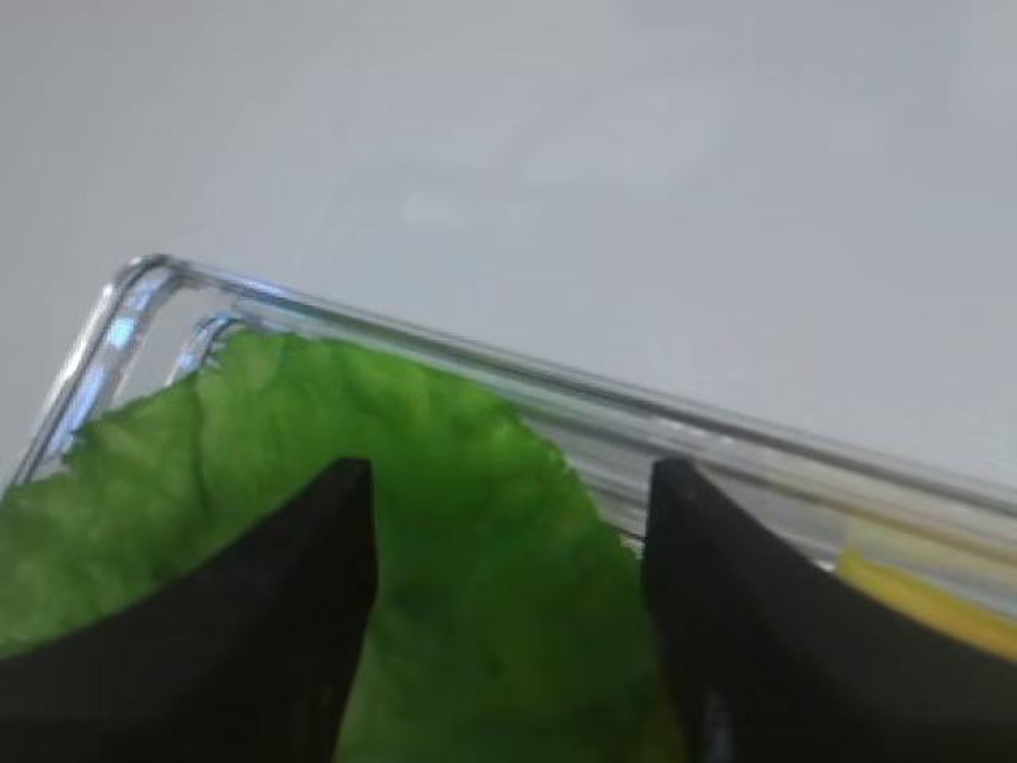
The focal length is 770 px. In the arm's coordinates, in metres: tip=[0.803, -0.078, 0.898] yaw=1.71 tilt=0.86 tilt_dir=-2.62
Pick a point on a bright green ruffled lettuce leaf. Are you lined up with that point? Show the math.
Bright green ruffled lettuce leaf: at (510, 644)
Where the gripper would land, going straight down: (538, 530)
Error right in the picture ≈ -0.007 m
Error up in the picture ≈ -0.018 m
Picture right, in the arm's axes = (cos(yaw), sin(yaw)) = (cos(1.71), sin(1.71)) = (-0.139, 0.990)
Picture up, in the arm's axes = (-sin(yaw), cos(yaw)) = (-0.990, -0.139)
Move = error right × picture right + error up × picture up = -0.007 × (-0.139, 0.990) + (-0.018) × (-0.990, -0.139) = (0.019, -0.004) m
Target = tip + move = (0.803, -0.078) + (0.019, -0.004) = (0.822, -0.082) m
Distance to move = √(0.019² + (-0.004)²) = 0.019 m
Lined up (within 0.02 m)? 0.019 < 0.02, so yes
